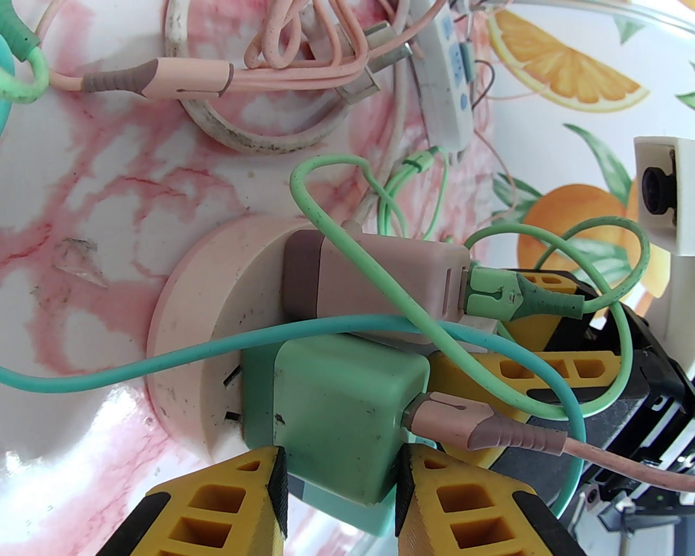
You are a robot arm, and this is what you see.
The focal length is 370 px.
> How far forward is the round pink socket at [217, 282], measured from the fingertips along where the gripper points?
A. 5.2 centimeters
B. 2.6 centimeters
B.
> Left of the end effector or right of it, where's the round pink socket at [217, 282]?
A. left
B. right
A.
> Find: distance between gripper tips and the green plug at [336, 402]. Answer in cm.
2.2 centimeters
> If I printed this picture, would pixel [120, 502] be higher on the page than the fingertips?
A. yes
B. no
B.
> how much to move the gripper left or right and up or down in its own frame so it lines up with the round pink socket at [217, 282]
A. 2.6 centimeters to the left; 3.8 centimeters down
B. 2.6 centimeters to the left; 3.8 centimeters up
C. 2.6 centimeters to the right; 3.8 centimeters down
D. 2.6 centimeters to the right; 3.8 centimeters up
B.
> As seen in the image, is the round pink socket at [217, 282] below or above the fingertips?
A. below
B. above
B.
